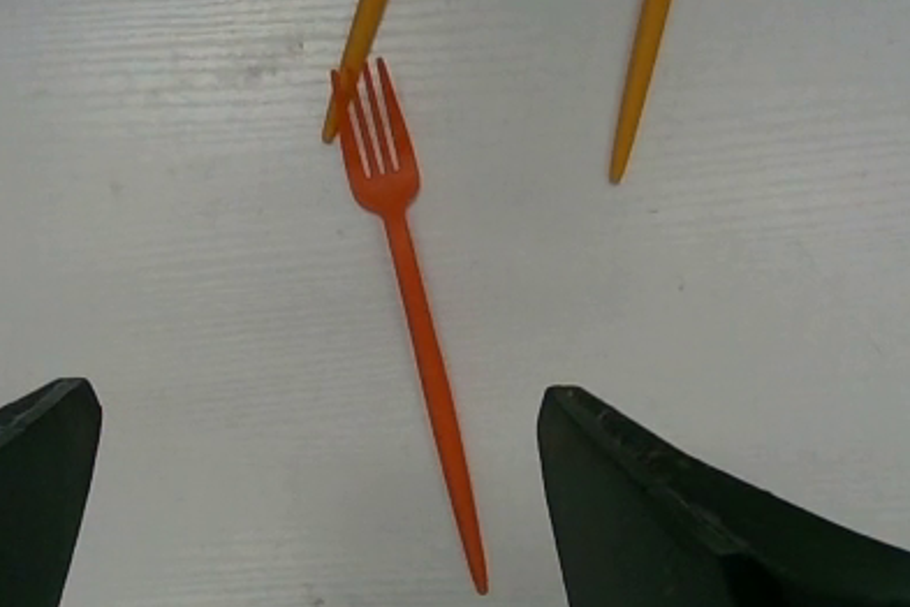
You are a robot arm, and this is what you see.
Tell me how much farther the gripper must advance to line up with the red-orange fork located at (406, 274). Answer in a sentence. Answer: The axial distance from the jaws to the red-orange fork located at (406, 274) is 11.0 cm.
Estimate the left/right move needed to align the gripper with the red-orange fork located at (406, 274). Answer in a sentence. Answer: The left-right offset of the red-orange fork located at (406, 274) with respect to the end effector is 2.3 cm right.
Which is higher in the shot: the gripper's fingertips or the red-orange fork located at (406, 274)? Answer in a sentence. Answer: The red-orange fork located at (406, 274) is higher in the shot.
